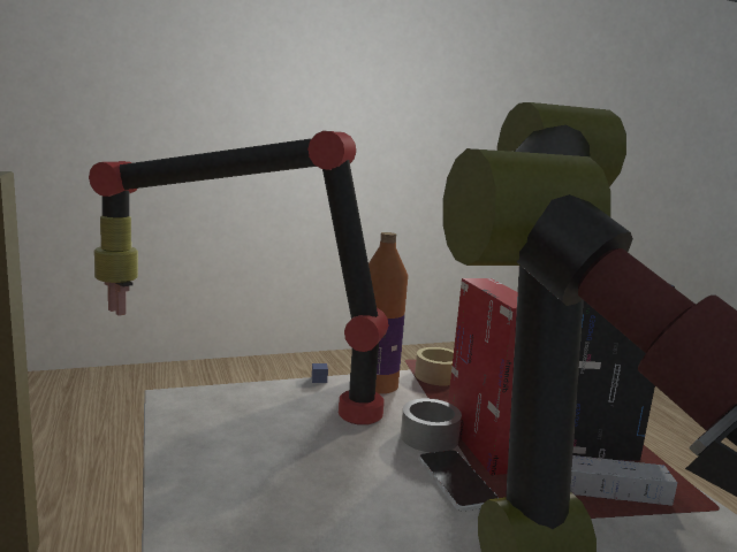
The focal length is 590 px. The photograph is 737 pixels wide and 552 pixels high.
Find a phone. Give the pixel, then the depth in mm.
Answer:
[457,480], 864 mm

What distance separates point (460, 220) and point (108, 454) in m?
2.47

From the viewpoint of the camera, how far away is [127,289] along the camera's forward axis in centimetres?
112.6

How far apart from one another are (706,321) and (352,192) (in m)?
0.70

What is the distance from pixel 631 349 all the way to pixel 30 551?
1.82 m

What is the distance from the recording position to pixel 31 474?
5.960ft

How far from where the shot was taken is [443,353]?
128.3cm

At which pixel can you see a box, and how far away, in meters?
(622, 481), 0.850 meters

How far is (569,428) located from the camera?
0.56 m

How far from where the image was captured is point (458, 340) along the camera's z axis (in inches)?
39.70

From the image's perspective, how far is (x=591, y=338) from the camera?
0.92 meters

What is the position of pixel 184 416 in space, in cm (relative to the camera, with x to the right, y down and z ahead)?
(-31.5, 24.2, 100.9)

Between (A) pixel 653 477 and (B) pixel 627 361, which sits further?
(B) pixel 627 361

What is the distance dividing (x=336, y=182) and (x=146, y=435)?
0.51 m

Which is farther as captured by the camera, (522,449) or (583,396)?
(583,396)

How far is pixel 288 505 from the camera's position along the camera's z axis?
792 millimetres

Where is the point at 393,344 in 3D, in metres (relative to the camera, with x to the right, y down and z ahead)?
(0.048, 0.132, 1.135)

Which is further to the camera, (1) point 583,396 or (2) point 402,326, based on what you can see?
(2) point 402,326

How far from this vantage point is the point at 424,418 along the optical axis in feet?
3.38
